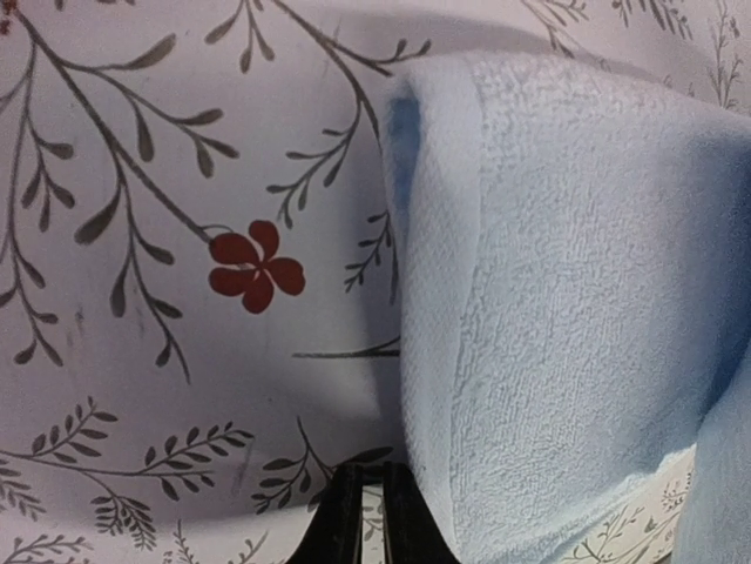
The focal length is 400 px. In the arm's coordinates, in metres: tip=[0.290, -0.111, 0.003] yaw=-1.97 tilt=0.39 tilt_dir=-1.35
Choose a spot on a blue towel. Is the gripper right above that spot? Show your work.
Blue towel: pixel (569, 199)
Spot straight below the gripper: (370, 473)
Offset right in the image ~ 0.048 m
Offset up in the image ~ 0.070 m
Image right, in the arm's axes = (cos(yaw), sin(yaw)) = (cos(-1.97), sin(-1.97)) = (-0.389, -0.921)
Image up, in the arm's axes = (-sin(yaw), cos(yaw)) = (0.921, -0.389)
Move = offset right * image right + offset up * image up = 0.048 * (-0.389, -0.921) + 0.070 * (0.921, -0.389) = (0.046, -0.071) m
Target = tip + move = (0.290, -0.111) + (0.046, -0.071) = (0.336, -0.182) m
Distance to move = sqrt(0.046**2 + (-0.071)**2) = 0.085 m
Lined up (within 0.02 m)? 0.085 >= 0.02, so no
